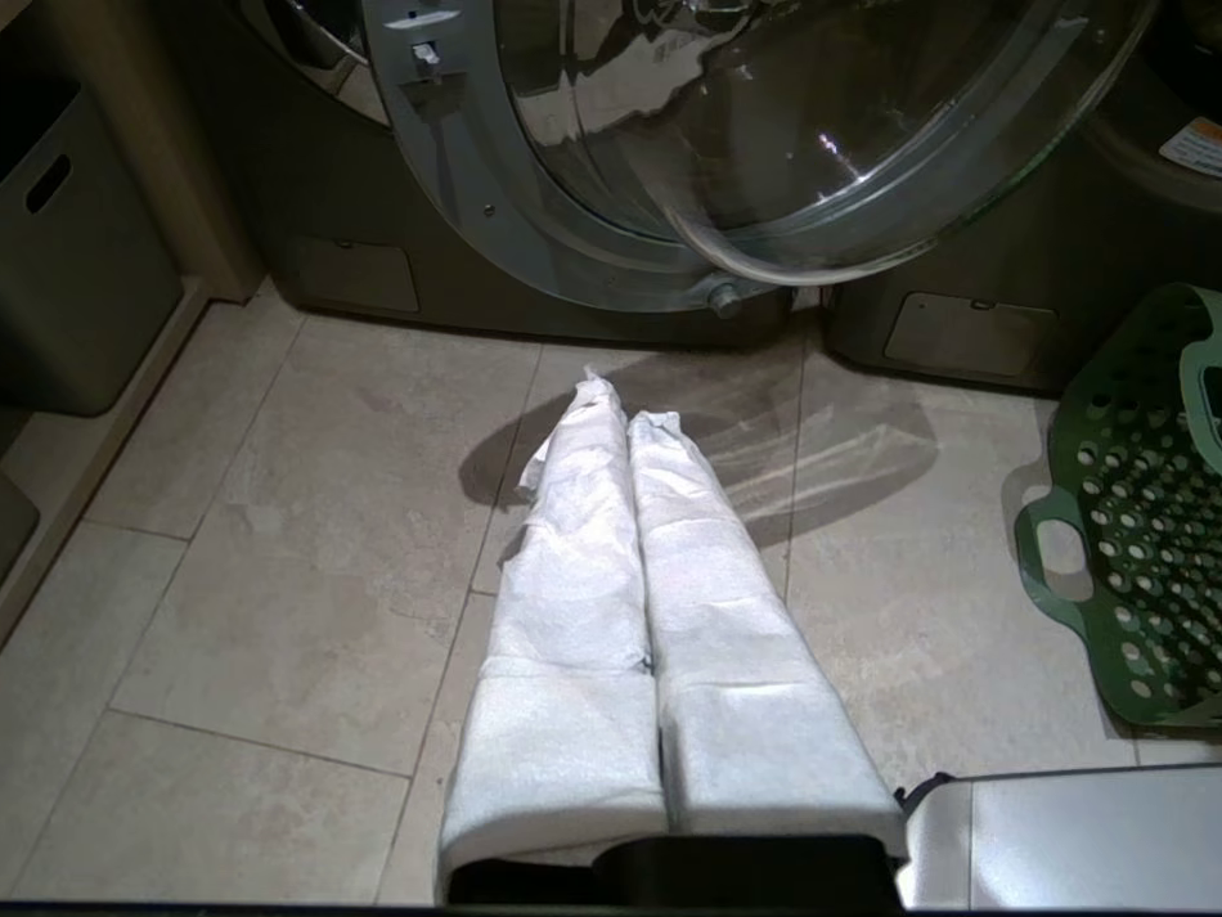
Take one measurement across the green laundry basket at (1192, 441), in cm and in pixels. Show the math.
True size ~ 41.6 cm
Opposite edges: (1192, 287), (1192, 726)
Apparent size = 726 - 287 = 439 px
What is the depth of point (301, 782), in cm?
87.1
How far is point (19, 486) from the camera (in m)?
1.038
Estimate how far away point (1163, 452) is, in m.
0.917
